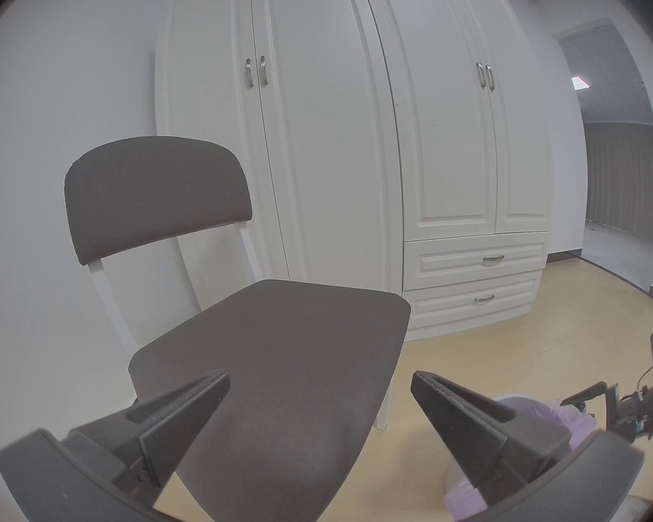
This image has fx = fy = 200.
The surface at column 340, row 446 — depth (cm)? about 12.3 cm
Is the surface at column 254, row 290 in excess of 70 cm from the lens? no
does the surface at column 416, row 298 sit closer to the lens than the surface at column 205, row 192 does no
